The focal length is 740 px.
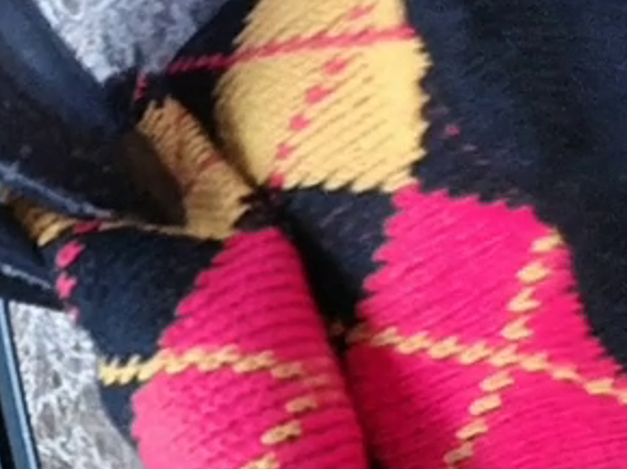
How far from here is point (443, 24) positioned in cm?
7.5

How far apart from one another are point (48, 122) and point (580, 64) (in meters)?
0.05

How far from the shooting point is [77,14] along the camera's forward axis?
0.13m

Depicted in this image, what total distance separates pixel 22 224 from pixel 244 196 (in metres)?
0.03

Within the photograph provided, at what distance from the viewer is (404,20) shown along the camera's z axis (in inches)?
3.07

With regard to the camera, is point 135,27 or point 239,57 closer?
point 239,57

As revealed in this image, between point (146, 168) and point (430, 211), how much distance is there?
0.111ft

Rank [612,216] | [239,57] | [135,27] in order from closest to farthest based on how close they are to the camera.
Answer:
[612,216], [239,57], [135,27]

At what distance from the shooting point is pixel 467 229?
75 millimetres

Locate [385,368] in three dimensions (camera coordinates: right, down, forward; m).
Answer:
(0.008, 0.015, 0.080)

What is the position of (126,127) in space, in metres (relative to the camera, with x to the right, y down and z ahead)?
(-0.023, -0.014, 0.091)

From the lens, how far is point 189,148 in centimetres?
9.4

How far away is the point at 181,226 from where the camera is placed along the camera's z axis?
8.5 cm

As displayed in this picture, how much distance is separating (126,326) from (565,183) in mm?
48

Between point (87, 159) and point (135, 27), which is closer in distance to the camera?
point (87, 159)

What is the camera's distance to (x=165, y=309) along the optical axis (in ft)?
0.25

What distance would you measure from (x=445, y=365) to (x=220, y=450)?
0.03 meters

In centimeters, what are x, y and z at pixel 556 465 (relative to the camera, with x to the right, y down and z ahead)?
(2.6, 2.4, 7.3)

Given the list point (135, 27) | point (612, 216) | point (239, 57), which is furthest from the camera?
point (135, 27)

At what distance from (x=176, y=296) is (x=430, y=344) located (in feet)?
0.09

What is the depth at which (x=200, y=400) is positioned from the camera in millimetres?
72

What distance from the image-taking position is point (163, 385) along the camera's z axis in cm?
7.4
